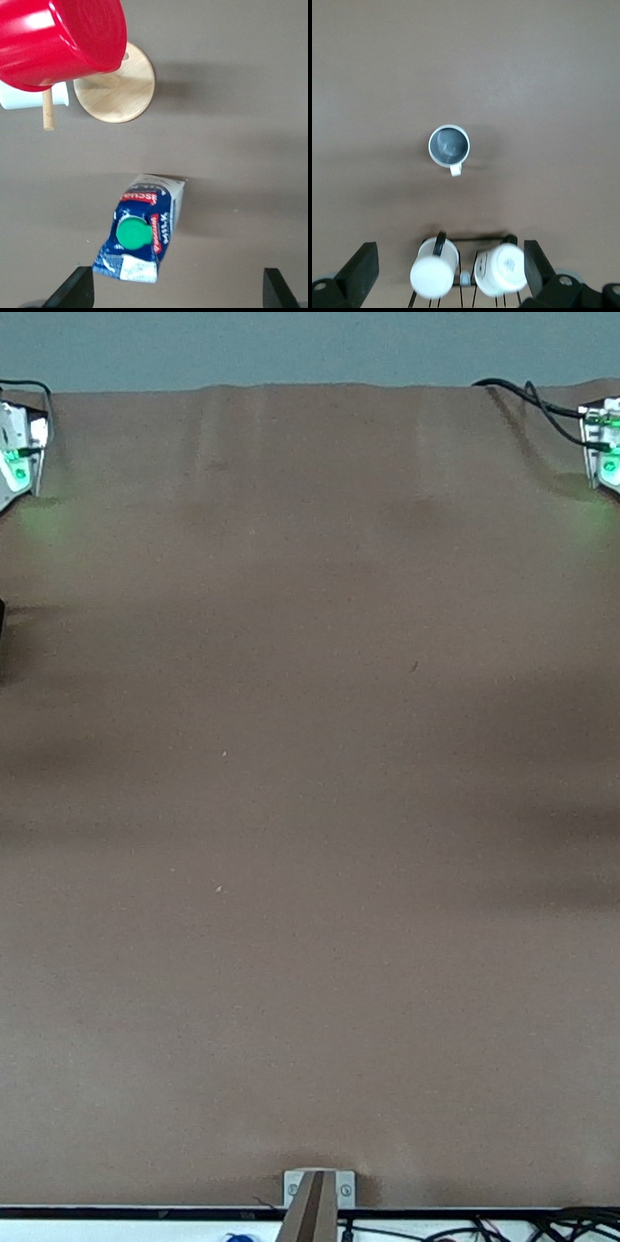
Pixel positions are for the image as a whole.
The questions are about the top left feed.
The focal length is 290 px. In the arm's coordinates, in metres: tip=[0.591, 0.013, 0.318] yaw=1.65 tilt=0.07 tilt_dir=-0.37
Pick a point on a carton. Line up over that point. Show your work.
Carton: at (140, 231)
Where the gripper would land: (196, 183)
Error right in the image ≈ -0.050 m
Error up in the image ≈ -0.013 m
Image right, in the arm's axes = (cos(yaw), sin(yaw)) = (cos(1.65), sin(1.65)) = (-0.079, 0.997)
Image up, in the arm's axes = (-sin(yaw), cos(yaw)) = (-0.997, -0.079)
Move = error right × image right + error up × image up = -0.050 × (-0.079, 0.997) + (-0.013) × (-0.997, -0.079) = (0.017, -0.049) m
New position = tip + move = (0.591, 0.013) + (0.017, -0.049) = (0.608, -0.036) m
Length of the move = √(0.017² + (-0.049)²) = 0.052 m
Lined up already (within 0.02 m)? 0.052 ≥ 0.02, so no
